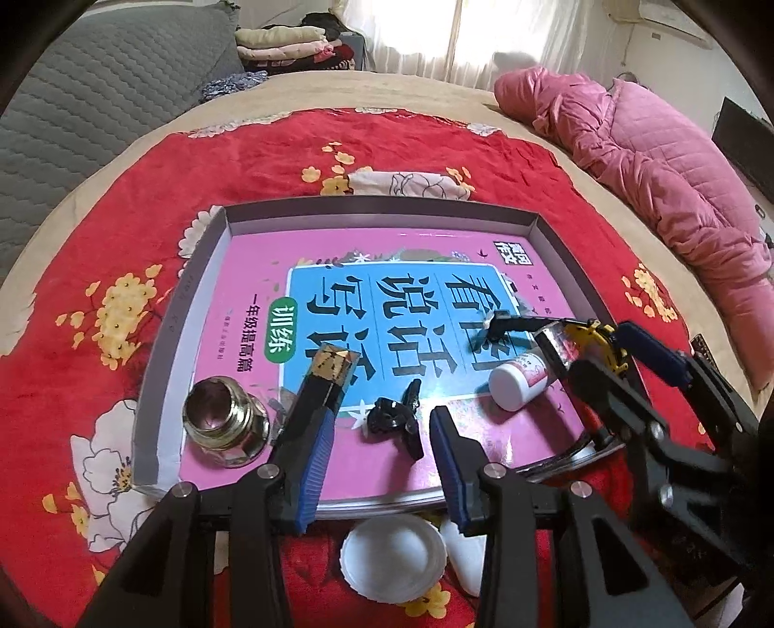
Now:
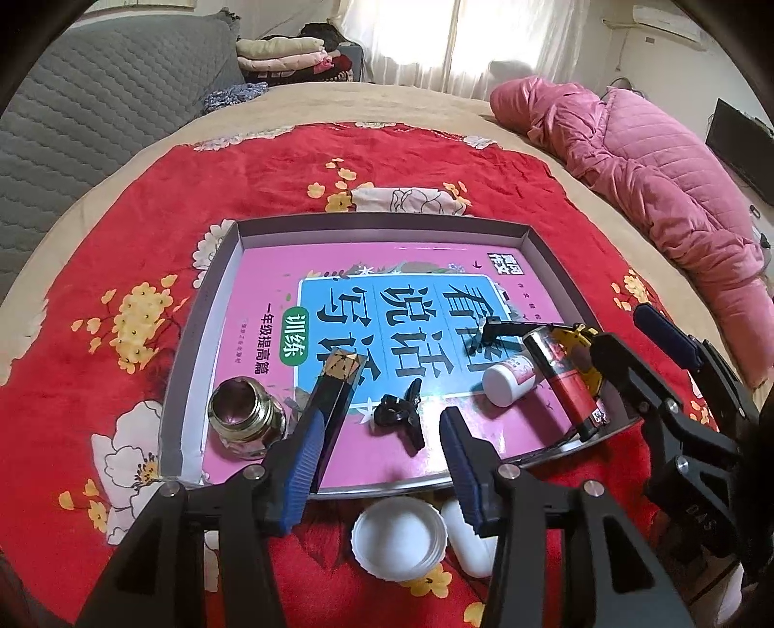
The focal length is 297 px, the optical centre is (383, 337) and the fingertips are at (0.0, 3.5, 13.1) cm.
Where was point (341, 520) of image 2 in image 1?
[330, 535]
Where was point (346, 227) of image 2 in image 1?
[341, 211]
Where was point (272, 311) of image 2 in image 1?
[258, 302]
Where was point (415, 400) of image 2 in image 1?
[413, 403]
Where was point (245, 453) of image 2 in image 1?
[225, 461]
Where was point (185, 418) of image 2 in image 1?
[161, 420]
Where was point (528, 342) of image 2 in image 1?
[540, 339]
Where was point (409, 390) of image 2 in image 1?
[406, 392]
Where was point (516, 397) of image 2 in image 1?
[527, 400]
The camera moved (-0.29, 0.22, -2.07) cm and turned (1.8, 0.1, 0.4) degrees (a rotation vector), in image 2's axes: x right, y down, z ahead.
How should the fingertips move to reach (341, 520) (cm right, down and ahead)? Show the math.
Same point in image 1: (330, 535)
Lens distortion: too large to triangulate
Depth by eye ≈ 14.2 cm
Right of the camera ≈ -2.3 cm
Down from the camera ≈ 10.2 cm
From the fingertips = (right, down, depth) − fingertips = (-2.3, 10.2, 14.2) − (0.0, 3.5, 13.1) = (-2.3, 6.7, 1.1) cm
Would the fingertips close on that exact spot? no
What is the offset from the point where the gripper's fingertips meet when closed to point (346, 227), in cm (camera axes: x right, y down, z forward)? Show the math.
Same point in image 1: (341, 211)
Lens distortion: small
With the camera's turn undone = (341, 211) rotated by (-1.8, -0.1, -0.4) degrees = (340, 222)
Shift in x = 340 − 346 = -6 px, too small to triangulate
Depth by eye ≈ 26.1 cm
Right of the camera ≈ -3.5 cm
Down from the camera ≈ -10.3 cm
From the fingertips = (right, down, depth) − fingertips = (-3.5, -10.3, 26.1) − (0.0, 3.5, 13.1) = (-3.5, -13.8, 13.0) cm
Would the fingertips close on that exact spot? no
